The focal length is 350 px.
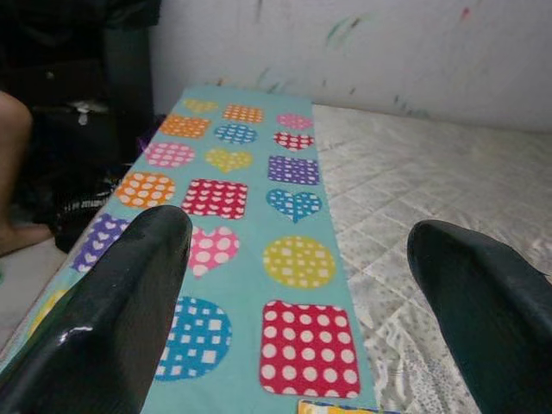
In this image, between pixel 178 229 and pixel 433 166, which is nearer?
pixel 178 229

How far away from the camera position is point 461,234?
0.085m

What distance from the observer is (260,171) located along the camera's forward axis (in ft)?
2.924

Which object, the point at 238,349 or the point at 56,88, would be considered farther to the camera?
the point at 56,88

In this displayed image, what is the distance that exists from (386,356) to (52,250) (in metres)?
1.073

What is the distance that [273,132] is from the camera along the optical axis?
3.609ft

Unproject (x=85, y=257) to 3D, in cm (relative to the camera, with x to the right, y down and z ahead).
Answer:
(-31.1, 7.9, 56.5)

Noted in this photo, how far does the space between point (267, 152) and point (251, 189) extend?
203 mm

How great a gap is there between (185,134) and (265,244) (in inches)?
19.10

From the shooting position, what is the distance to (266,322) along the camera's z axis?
0.525 metres

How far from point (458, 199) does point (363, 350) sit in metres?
0.582

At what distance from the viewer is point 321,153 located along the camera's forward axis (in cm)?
104.1

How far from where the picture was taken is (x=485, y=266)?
0.072m

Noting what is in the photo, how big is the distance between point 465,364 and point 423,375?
0.485 metres

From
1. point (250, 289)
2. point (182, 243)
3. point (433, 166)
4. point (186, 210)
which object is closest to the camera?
point (182, 243)

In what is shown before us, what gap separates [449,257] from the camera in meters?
0.084

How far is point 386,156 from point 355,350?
0.719 m

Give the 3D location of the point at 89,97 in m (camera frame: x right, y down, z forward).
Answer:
(-0.562, -0.328, 1.038)

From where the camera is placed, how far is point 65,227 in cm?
111.4

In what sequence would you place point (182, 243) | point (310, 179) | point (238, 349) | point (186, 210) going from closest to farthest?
point (182, 243)
point (238, 349)
point (186, 210)
point (310, 179)

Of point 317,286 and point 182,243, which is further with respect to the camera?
point 317,286

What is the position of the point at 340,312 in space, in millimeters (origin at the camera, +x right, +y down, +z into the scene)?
(98, 166, 559)

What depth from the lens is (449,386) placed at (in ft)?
1.575
